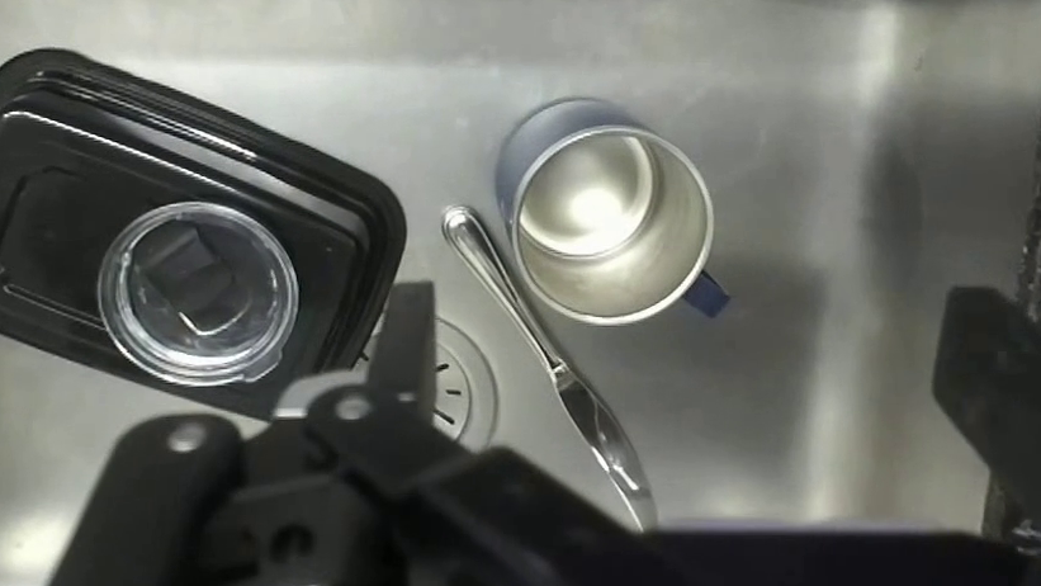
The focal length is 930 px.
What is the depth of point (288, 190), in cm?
44.5
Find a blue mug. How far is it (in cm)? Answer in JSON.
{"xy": [616, 231], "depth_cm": 49.3}
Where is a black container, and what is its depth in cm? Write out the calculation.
Position in the image: (53, 214)
Endpoints: (116, 374), (214, 106)
Apparent size = √((214 - 116)² + (374 - 106)²) = 285 px
Physical size ≈ 13.8 cm
Depth = focal length · physical size / apparent size = 930 · 13.8 / 285 = 45.0 cm
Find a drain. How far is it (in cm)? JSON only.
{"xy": [467, 384], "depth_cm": 51.6}
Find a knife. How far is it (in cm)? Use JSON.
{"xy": [534, 340], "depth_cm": 50.8}
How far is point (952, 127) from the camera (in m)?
0.439
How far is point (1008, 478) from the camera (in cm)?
13.9
